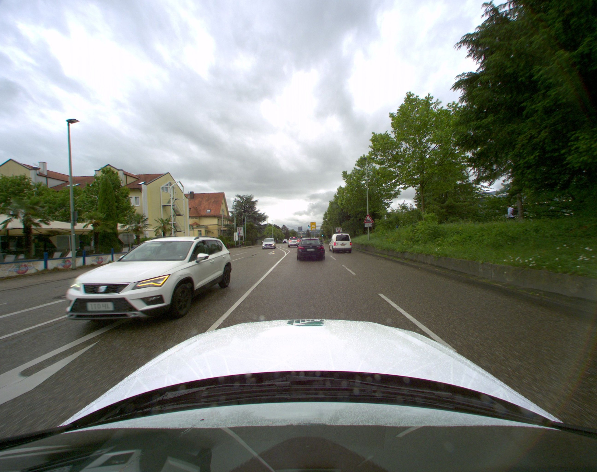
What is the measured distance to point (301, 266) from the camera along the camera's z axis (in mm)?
11603

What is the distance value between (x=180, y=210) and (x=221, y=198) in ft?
89.2

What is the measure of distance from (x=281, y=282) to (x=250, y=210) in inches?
2429

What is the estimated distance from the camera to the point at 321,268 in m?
10.6

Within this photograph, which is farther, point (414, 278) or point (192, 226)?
point (192, 226)

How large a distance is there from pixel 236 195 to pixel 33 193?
4049cm

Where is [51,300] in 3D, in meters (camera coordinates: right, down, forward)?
(-6.91, 1.78, 6.14)

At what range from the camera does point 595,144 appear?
14.1 ft

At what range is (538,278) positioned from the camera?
553cm

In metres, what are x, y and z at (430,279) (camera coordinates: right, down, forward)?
(4.40, 1.52, 7.66)

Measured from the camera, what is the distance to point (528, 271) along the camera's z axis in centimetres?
576

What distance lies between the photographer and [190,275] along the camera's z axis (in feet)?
15.7

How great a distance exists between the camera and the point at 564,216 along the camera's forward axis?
23.9 ft

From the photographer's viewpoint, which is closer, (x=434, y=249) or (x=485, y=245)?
(x=485, y=245)

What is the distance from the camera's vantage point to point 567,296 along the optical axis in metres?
4.91

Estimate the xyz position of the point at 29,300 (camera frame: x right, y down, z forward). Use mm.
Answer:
(-7504, 1790, 6128)

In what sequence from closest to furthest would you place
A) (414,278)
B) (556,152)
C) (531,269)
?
(556,152) → (531,269) → (414,278)

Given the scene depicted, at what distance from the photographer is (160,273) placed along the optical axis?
4122 mm

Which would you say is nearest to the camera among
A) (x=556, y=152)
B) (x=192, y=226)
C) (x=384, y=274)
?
(x=556, y=152)

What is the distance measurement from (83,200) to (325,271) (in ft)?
122

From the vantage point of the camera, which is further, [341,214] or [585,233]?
[341,214]

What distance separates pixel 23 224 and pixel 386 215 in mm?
26321

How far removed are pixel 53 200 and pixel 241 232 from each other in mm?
25310
